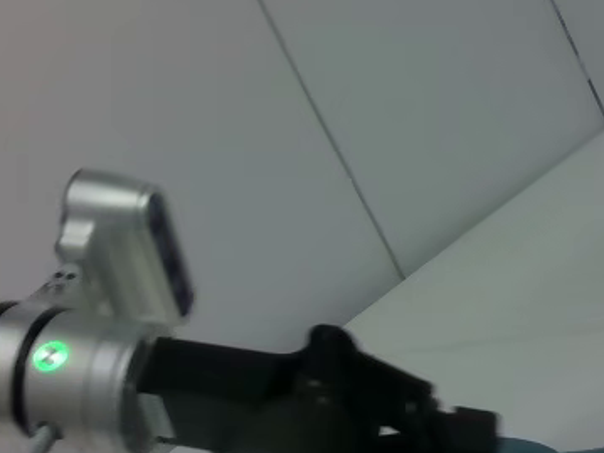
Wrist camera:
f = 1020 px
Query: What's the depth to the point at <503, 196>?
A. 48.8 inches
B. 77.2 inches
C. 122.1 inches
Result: A
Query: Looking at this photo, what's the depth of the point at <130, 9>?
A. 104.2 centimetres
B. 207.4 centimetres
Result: A
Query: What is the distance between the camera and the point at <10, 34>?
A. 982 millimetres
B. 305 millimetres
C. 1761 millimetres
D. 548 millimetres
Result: A
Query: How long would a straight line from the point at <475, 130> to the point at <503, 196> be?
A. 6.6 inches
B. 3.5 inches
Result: B
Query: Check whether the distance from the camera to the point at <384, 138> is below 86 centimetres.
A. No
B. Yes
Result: A
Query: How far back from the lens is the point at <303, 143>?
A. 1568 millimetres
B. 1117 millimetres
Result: B
